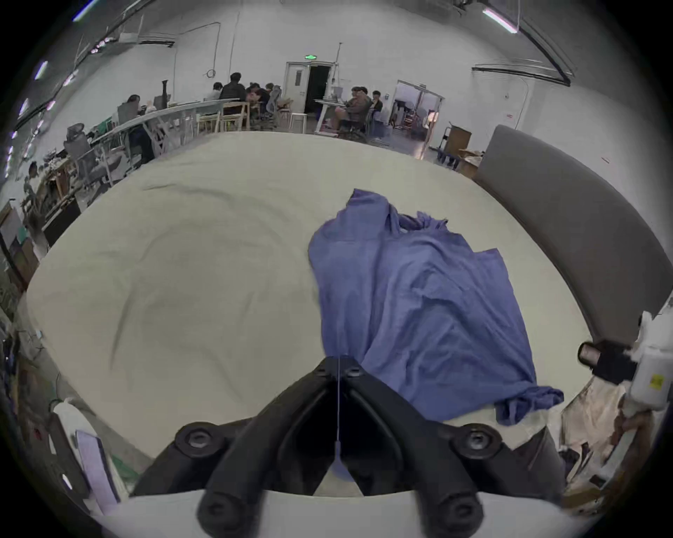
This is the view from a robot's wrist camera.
1. State how much farther from the camera the spot at (280, 107) is than the spot at (435, 177). Give it in cm.
By about 311.6 cm.
2. Which sits in front relative to the camera, the spot at (194, 406) or the spot at (446, 414)?
The spot at (194, 406), by the look of it.
3. I'm trying to tell which is farther from the camera, the spot at (284, 118) or the spot at (395, 377).
The spot at (284, 118), it's more distant.
4. Please compute the straight-line distance between the spot at (194, 406) and the spot at (306, 194). Give it in cm.
About 46.6 cm apart.
5. Tell me the distance between the camera and the spot at (306, 194). Give it in cm.
46.4 cm from the camera.
